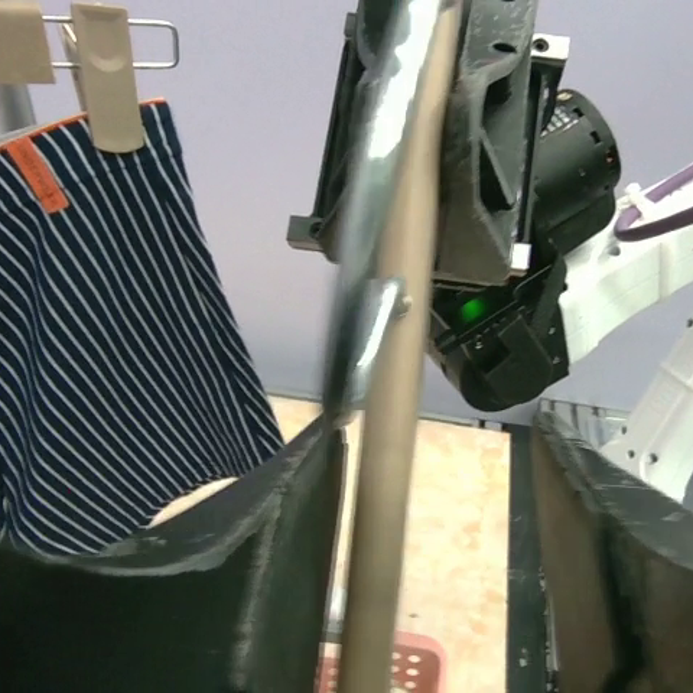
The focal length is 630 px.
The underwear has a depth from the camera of 11 inches.
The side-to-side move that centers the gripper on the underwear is 7 inches left.
